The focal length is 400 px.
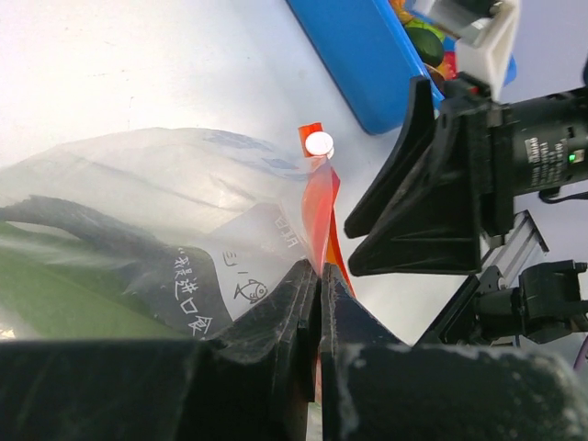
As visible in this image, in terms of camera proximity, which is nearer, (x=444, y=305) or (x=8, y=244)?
(x=8, y=244)

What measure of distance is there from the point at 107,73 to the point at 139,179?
0.345 ft

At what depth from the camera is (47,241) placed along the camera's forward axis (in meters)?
0.288

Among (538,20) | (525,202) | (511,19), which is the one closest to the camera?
(511,19)

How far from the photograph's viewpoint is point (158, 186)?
32.9cm

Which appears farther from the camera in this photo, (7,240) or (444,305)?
(444,305)

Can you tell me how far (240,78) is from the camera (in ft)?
1.436

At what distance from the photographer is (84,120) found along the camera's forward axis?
33.2 cm

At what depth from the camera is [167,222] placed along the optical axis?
31.5 cm

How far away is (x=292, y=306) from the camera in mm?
101

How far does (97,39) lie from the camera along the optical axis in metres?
0.361

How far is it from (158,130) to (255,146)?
9.1 cm

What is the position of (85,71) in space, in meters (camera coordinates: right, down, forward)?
(-0.170, -0.123, 0.346)

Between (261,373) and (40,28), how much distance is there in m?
0.389

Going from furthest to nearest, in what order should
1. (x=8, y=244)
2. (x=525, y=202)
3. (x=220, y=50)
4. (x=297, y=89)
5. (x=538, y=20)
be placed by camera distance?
(x=525, y=202) → (x=538, y=20) → (x=297, y=89) → (x=220, y=50) → (x=8, y=244)

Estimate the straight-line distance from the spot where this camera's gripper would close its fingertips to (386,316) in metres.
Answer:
0.325

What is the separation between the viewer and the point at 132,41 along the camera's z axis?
0.379 meters

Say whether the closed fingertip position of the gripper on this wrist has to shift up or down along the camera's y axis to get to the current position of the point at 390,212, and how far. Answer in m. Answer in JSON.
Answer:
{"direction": "up", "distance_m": 0.023}

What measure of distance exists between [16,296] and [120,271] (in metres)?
0.060

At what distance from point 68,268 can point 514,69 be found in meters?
0.637

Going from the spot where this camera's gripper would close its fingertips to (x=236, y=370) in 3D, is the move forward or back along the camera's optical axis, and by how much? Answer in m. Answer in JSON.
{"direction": "back", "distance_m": 0.105}

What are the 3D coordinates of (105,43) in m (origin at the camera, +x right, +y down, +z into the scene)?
(-0.163, -0.154, 0.363)

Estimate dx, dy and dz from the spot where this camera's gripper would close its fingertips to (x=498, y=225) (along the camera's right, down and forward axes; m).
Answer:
(0.110, -0.015, 0.074)

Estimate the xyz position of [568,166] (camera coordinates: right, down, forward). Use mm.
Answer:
(156, -31, 212)

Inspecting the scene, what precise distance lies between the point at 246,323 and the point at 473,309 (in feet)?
1.708

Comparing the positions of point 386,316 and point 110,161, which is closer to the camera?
point 110,161

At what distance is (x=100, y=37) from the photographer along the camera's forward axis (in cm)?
36.3
